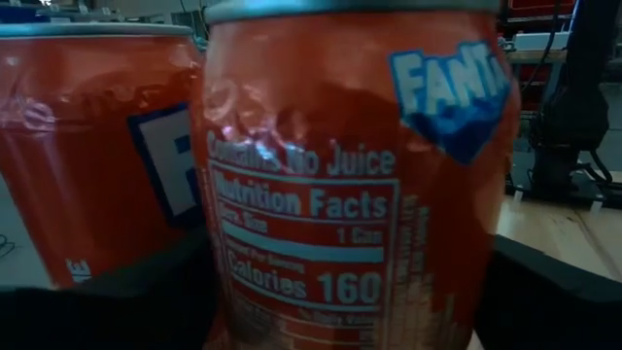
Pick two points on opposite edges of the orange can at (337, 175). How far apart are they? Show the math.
True size ~ 6.2 cm
Edges: (207, 175), (504, 175)
Size in the image = 504 - 207 = 297 px
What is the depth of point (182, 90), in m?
0.09
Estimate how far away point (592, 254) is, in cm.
40.1
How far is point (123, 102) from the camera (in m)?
0.08
